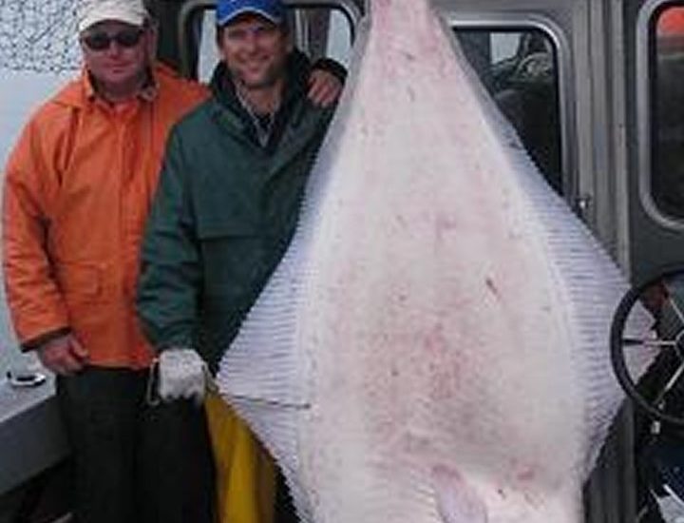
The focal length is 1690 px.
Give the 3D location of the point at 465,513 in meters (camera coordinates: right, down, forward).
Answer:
(0.25, 0.51, 3.45)

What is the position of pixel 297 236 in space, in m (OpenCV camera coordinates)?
(-0.09, -0.05, 3.54)

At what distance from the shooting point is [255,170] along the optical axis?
4023 millimetres

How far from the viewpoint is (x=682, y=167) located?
4051 millimetres

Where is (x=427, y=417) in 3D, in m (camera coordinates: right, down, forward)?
(0.18, 0.32, 3.49)

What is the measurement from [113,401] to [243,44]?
1.00 m

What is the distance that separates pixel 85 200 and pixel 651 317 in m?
1.46

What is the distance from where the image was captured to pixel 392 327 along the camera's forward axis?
347 centimetres

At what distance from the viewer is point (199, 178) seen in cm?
402

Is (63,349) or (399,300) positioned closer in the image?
(399,300)

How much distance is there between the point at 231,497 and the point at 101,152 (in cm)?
91

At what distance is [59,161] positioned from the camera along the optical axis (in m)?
4.21

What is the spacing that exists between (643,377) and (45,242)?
1.59 meters

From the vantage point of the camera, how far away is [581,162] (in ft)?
13.2

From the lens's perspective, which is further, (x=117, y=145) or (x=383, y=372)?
(x=117, y=145)

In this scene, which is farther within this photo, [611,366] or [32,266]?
[32,266]

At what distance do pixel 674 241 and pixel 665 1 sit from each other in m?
0.57

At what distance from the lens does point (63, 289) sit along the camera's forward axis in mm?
4277

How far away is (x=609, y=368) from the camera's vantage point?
346 cm

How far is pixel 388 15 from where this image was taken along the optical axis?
3387 mm

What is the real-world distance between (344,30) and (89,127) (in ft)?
2.31
